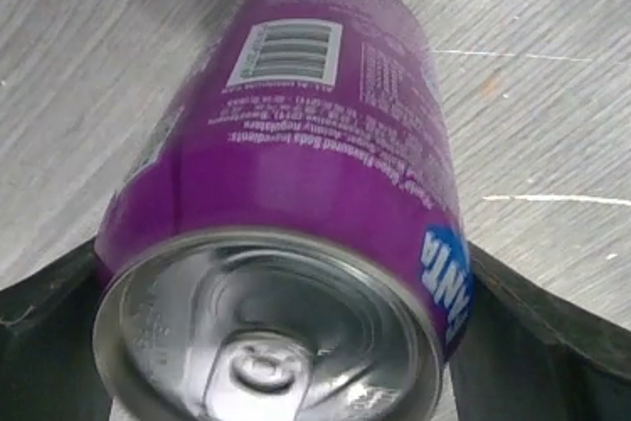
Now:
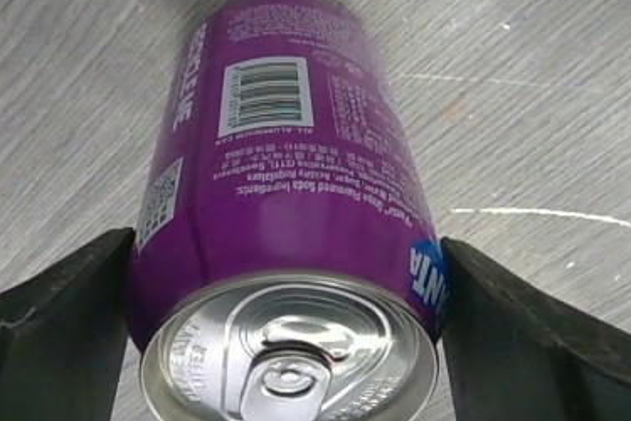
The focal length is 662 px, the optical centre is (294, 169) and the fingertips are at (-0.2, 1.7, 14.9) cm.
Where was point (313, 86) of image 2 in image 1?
[344, 51]
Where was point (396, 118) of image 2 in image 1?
[432, 98]
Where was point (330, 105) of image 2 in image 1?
[359, 71]
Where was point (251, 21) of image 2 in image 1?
out of view
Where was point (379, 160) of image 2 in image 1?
[404, 132]
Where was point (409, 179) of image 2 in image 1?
[438, 160]
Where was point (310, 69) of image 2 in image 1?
[344, 36]
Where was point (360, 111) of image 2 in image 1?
[393, 84]
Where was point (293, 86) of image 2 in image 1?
[321, 47]
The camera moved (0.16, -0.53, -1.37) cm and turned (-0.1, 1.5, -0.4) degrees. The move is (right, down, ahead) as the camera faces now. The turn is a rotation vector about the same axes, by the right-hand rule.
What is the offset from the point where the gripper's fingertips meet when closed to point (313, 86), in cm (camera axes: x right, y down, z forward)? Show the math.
Match in image 1: (344, 51)
Lens distortion: small
Corrected for the turn = (344, 51) rotated by (0.1, -1.5, 0.4) degrees = (327, 50)
Parallax in y = 50 - 86 = -36 px
Pixels from centre = 50 - 169 = -119 px
Depth = (focal length * move down - pixels from centre * move ahead) / parallax = (662 * (-0.53) - (-119) * (-1.37)) / (-36) = (-350.86 - 163.03) / (-36) = -513.89 / (-36) = 14.3 cm
Right of the camera = (x - centre x) * depth / focal length = (313 - 294) * 14.3 / 662 = 0.4 cm
Down from the camera = (y - centre y) * depth / focal length = (86 - 169) * 14.3 / 662 = -1.8 cm
From the fingertips = (right, down, depth) - fingertips = (0.4, -1.8, 14.3) - (-0.2, 1.7, 14.9) = (0.6, -3.5, -0.6) cm
Between the fingers? no
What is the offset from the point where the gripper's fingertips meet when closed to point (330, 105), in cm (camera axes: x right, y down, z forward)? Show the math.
Match in image 1: (359, 71)
Lens distortion: small
Corrected for the turn = (359, 71) rotated by (0.1, -1.5, 0.4) degrees = (342, 70)
Parallax in y = 70 - 105 = -35 px
Pixels from centre = 70 - 169 = -99 px
Depth = (focal length * move down - pixels from centre * move ahead) / parallax = (662 * (-0.53) - (-99) * (-1.37)) / (-35) = (-350.86 - 135.63) / (-35) = -486.49 / (-35) = 13.9 cm
Right of the camera = (x - centre x) * depth / focal length = (330 - 294) * 13.9 / 662 = 0.8 cm
Down from the camera = (y - centre y) * depth / focal length = (105 - 169) * 13.9 / 662 = -1.3 cm
From the fingertips = (right, down, depth) - fingertips = (0.8, -1.3, 13.9) - (-0.2, 1.7, 14.9) = (1.0, -3.0, -1.0) cm
Between the fingers? no
